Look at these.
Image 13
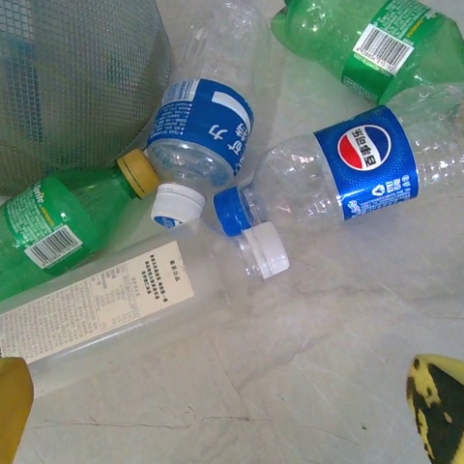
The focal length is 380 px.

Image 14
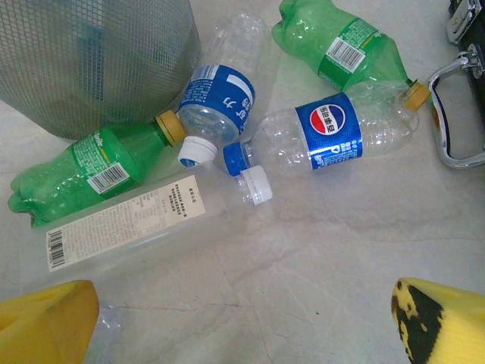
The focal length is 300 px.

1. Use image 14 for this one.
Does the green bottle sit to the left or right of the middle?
Left
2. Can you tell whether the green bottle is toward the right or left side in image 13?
Left
